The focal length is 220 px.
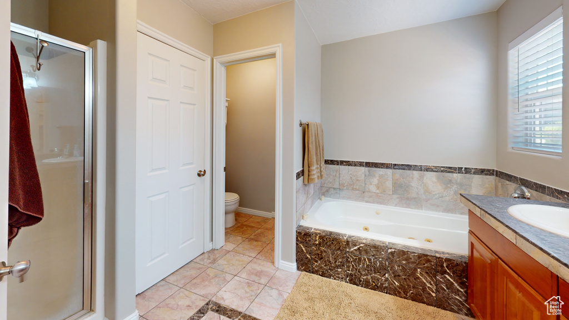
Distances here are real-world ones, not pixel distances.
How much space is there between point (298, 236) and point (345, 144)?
1.31m

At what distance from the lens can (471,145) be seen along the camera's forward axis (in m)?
2.24

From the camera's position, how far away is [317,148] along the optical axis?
7.63 ft

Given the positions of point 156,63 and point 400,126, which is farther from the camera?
point 400,126

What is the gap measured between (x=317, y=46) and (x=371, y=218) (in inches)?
83.6

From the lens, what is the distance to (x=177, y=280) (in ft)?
6.16

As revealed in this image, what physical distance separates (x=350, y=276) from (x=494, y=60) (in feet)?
7.90

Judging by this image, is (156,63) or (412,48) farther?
(412,48)

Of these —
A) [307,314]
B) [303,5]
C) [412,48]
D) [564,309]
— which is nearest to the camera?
[564,309]

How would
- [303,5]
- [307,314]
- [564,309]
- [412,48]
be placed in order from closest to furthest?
[564,309] < [307,314] < [303,5] < [412,48]

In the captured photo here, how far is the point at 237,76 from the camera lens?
11.3 feet

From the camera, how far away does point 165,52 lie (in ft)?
5.95

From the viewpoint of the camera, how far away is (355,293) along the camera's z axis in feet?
5.72

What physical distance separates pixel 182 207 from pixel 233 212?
104 cm

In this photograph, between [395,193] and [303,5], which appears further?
[395,193]

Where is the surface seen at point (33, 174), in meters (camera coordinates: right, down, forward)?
(-1.04, 0.06, 0.92)

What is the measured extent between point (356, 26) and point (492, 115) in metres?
1.60

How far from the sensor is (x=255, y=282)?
1.88 meters

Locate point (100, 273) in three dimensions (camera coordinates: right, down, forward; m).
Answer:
(-1.13, 0.69, 1.37)

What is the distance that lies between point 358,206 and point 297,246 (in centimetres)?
101

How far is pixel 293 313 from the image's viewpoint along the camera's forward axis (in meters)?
1.54

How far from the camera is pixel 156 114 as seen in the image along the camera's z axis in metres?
1.77

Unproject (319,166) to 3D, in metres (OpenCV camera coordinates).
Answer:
(0.37, 0.07, 2.38)
